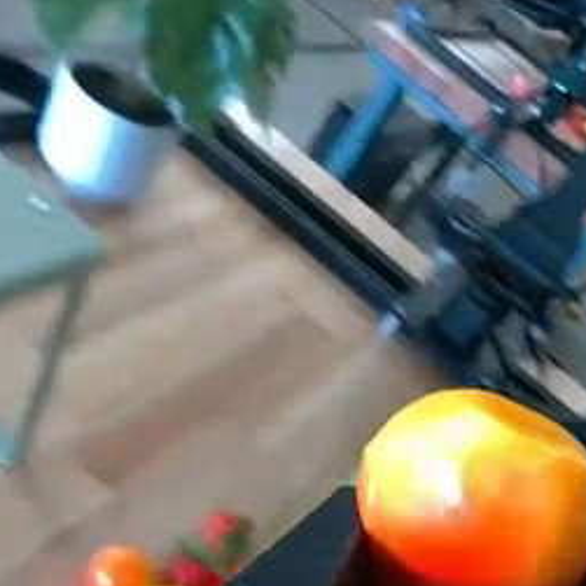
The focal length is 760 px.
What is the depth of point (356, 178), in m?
1.974
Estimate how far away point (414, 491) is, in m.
0.082
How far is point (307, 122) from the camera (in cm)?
331.9
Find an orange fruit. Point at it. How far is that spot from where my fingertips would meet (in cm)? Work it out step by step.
Where the fingertips would meet: pixel (462, 532), depth: about 11.0 cm
Orange fruit: pixel (484, 517), depth: about 8.0 cm
Ahead = object depth - fingertip depth = 8.0 - 11.0 = -3.0 cm
Right of the fingertips: about 0.0 cm
Down from the fingertips: about -0.7 cm
Total distance = sqrt(ahead^2 + right^2 + down^2) = sqrt((-3.0)^2 + 0.0^2 + (-0.7)^2) = 3.1 cm
